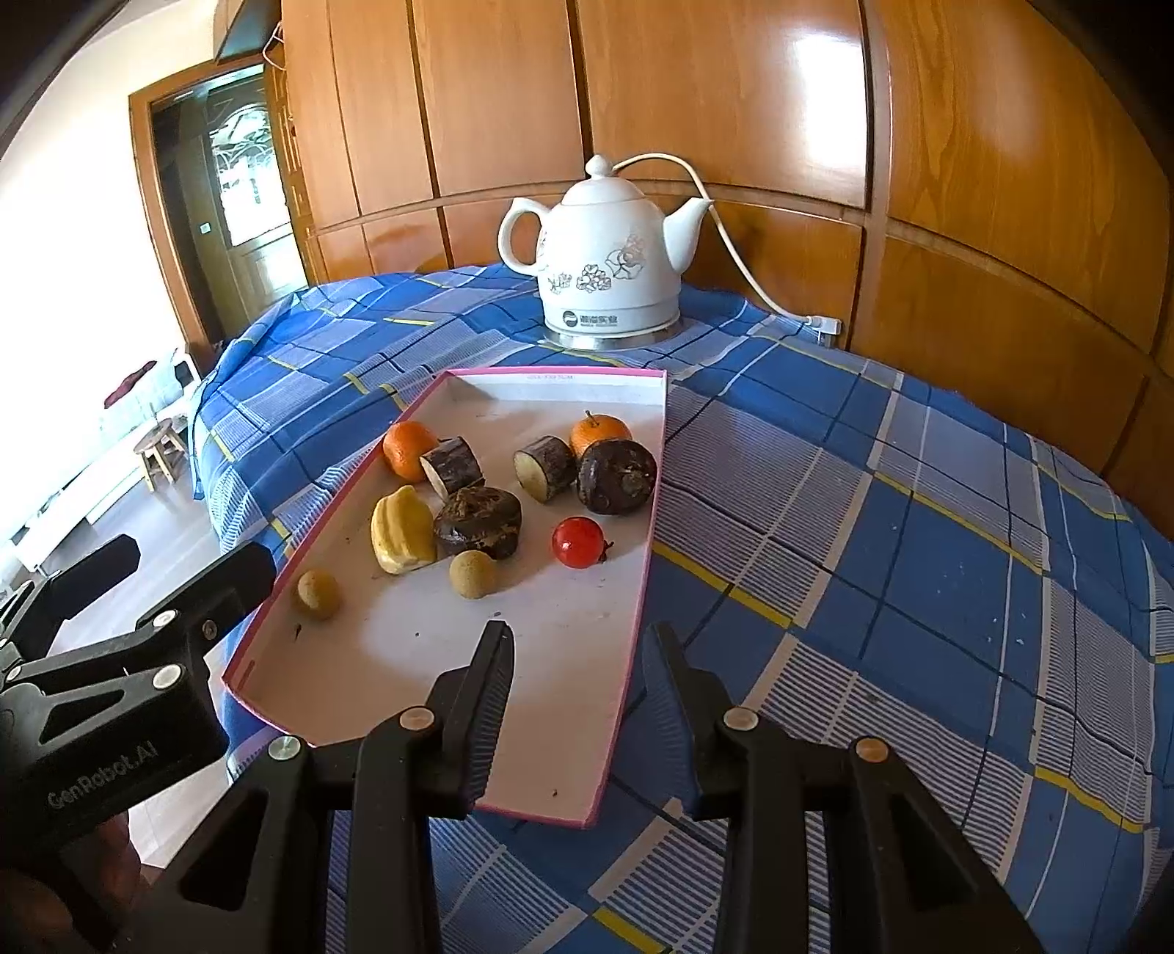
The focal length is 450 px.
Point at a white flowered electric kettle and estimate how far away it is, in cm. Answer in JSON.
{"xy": [608, 257], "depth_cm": 36.6}
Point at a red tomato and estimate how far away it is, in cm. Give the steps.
Pixel: (579, 541)
Edge pixels: (563, 520), (593, 565)
Span in pixels = sqrt((593 - 563)^2 + (565 - 520)^2) = 54 px
True span ≈ 2.6 cm
Depth = focal length * true span / span in pixels = 450 * 2.6 / 54 = 21.7 cm
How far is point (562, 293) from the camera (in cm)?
40.4
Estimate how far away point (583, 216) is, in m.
0.36
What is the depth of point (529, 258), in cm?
68.7
